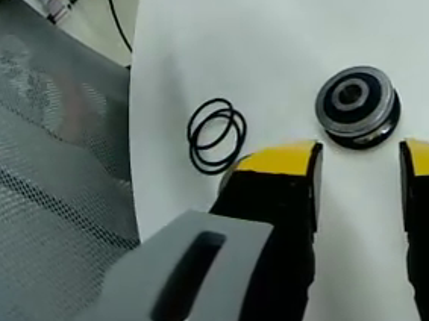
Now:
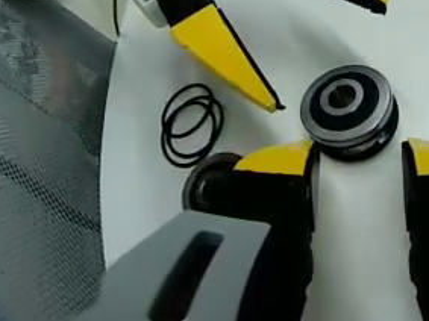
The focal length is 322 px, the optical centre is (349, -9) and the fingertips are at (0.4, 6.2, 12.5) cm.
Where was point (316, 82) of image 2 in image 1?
[327, 83]
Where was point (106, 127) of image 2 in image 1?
[132, 144]
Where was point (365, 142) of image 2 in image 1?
[372, 132]
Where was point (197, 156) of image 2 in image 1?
[225, 163]
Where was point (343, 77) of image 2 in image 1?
[351, 77]
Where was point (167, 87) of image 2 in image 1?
[189, 102]
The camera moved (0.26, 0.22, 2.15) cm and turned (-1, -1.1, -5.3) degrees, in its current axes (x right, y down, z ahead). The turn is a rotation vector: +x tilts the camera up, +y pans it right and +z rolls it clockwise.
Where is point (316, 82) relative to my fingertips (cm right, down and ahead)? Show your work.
Same point in image 1: (327, 83)
Lens distortion: small
Without the rotation = (327, 83) rotated by (1, 1.1, 5.3) degrees = (325, 75)
Shift in x = 325 - 316 = 9 px, too small to triangulate
Depth by eye ≈ 14.3 cm
Right of the camera ≈ -1.6 cm
Down from the camera ≈ 4.2 cm
From the fingertips = (right, down, depth) - fingertips = (-1.6, 4.2, 14.3) - (0.4, 6.2, 12.5) = (-2.0, -2.0, 1.8) cm
If I closed now, would that point be between the fingertips? no
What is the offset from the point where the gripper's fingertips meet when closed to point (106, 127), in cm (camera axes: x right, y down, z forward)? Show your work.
Same point in image 1: (132, 144)
Lens distortion: too large to triangulate
Depth by eye ≈ 17.8 cm
Right of the camera ≈ -18.7 cm
Down from the camera ≈ 10.5 cm
From the fingertips = (right, down, depth) - fingertips = (-18.7, 10.5, 17.8) - (0.4, 6.2, 12.5) = (-19.1, 4.3, 5.3) cm
If I closed now, would that point be between the fingertips? no
